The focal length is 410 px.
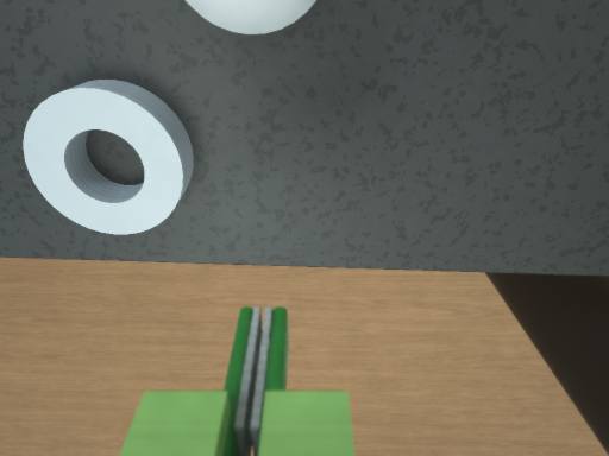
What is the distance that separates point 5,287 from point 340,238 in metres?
1.21

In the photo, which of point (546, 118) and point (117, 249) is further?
point (117, 249)

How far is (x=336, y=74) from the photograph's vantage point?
16.8cm

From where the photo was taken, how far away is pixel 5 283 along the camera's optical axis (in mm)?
1075

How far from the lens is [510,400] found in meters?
1.32

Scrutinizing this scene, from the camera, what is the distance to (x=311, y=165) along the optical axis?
0.19 m

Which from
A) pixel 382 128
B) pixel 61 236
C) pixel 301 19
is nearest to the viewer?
pixel 301 19

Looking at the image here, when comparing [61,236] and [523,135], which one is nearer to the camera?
[523,135]

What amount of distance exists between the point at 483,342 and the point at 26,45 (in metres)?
1.28

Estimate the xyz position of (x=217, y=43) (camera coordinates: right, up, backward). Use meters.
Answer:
(-0.035, 0.073, -0.162)

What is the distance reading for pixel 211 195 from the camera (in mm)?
194

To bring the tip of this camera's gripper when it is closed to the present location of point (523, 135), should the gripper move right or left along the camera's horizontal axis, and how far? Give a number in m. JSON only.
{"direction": "right", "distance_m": 0.107}

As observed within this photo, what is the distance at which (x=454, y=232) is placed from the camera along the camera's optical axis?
0.673 feet

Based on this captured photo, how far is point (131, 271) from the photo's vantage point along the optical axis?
1059 millimetres

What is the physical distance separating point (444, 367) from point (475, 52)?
1.24m

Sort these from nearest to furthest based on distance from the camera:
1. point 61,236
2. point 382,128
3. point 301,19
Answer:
point 301,19 < point 382,128 < point 61,236

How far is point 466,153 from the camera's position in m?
0.18

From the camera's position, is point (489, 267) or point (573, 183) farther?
point (489, 267)

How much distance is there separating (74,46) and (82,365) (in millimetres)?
1304

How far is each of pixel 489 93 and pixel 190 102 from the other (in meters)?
0.13

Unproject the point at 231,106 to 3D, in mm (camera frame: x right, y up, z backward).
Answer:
(-31, 52, -174)

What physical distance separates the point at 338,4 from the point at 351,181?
7.3cm

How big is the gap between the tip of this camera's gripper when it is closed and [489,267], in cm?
16.3

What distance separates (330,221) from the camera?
0.662ft

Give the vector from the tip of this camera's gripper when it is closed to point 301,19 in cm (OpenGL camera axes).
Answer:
(0.8, 10.4, -6.4)

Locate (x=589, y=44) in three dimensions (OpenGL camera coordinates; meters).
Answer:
(0.114, 0.074, -0.163)
